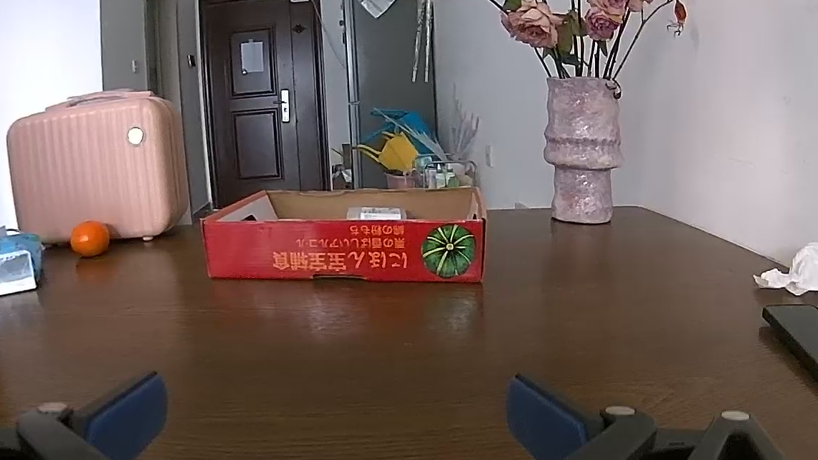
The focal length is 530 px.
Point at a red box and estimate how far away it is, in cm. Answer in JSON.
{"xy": [343, 248], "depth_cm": 59.5}
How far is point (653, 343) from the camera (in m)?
0.397
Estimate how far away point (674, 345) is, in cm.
38.8
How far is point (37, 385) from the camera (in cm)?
38.0
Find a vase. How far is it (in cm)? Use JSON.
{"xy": [583, 150], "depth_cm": 78.9}
